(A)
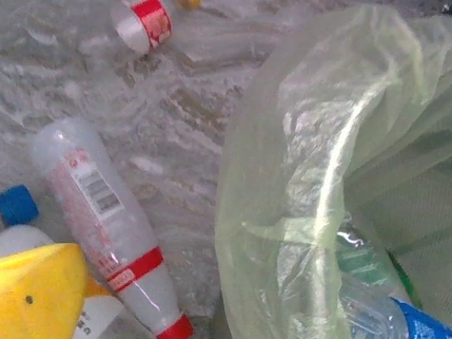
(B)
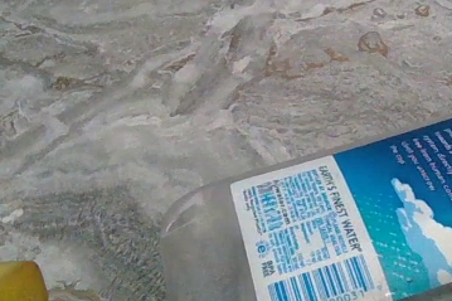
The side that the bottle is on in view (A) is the left.
